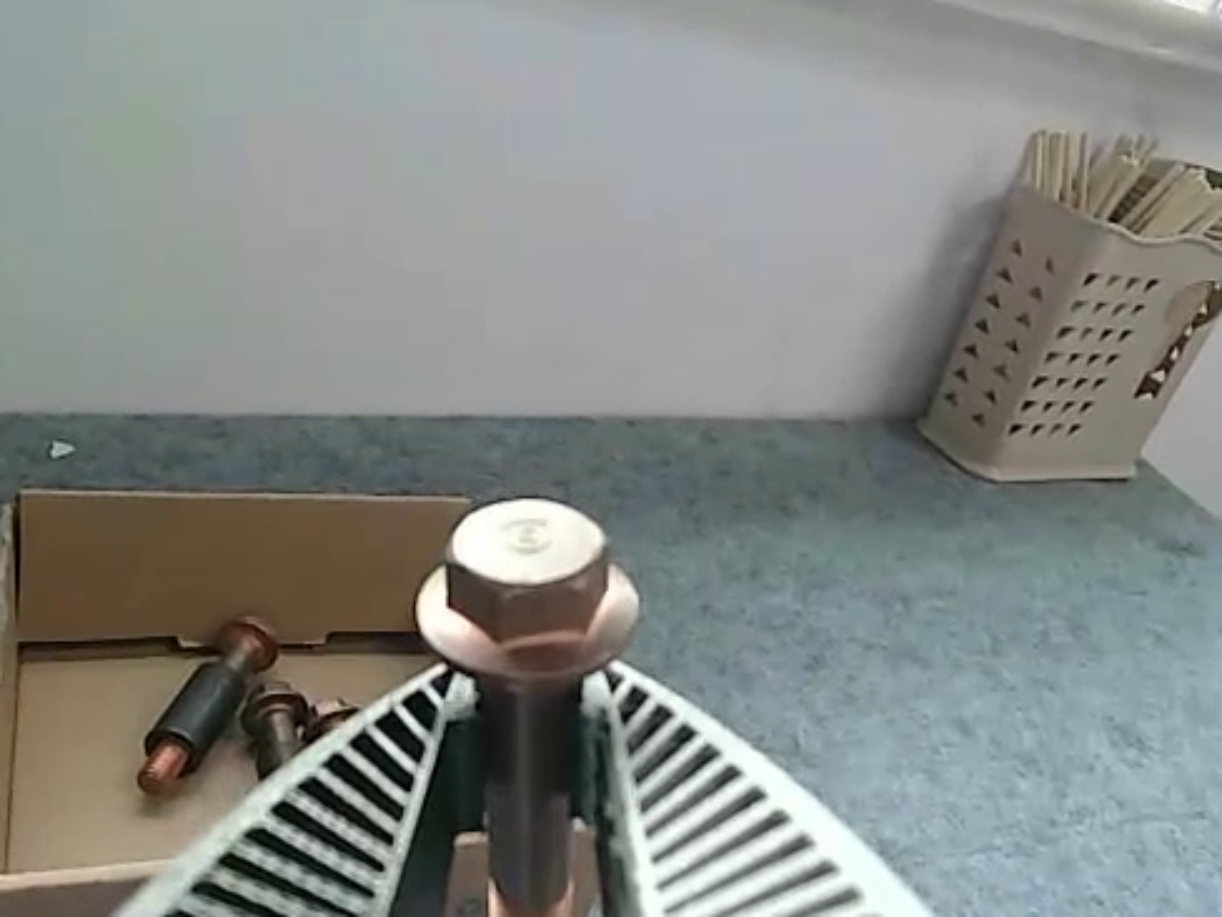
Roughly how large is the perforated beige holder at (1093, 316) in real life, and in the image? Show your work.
Physical span ≈ 15.2 cm
Edges: (1031, 480), (1129, 235)
Span in pixels = √((1129 - 1031)² + (480 - 235)²) = 264 px
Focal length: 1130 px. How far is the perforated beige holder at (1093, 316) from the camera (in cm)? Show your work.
Distance = focal length × physical span / span in pixels = 1130 × 15.2 / 264 = 65.1 cm
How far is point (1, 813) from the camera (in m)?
0.282
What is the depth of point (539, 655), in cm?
10.5
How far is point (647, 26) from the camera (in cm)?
50.1
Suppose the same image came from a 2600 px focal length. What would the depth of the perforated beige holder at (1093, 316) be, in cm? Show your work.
Distance = focal length × physical span / span in pixels = 2600 × 15.2 / 264 = 149.7 cm
